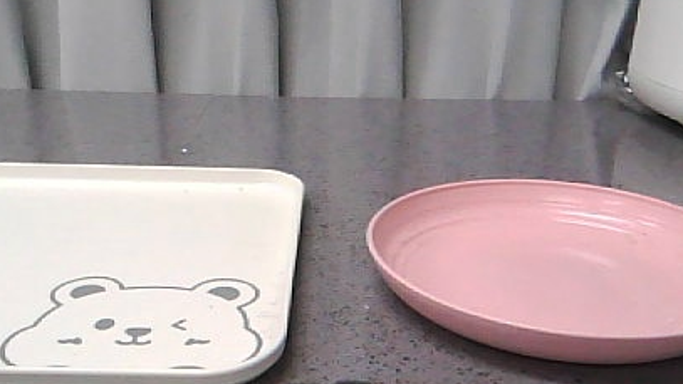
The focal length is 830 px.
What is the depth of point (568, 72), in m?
0.852
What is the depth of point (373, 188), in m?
0.591
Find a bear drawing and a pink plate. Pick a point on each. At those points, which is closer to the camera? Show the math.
Bear drawing: pixel (103, 322), depth ≈ 39.4 cm
Pink plate: pixel (532, 267), depth ≈ 45.2 cm
Compare the depths: 39.4 < 45.2
Closer to the camera: bear drawing
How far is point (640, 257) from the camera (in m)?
0.459
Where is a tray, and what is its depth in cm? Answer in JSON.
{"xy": [32, 275], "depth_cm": 44.1}
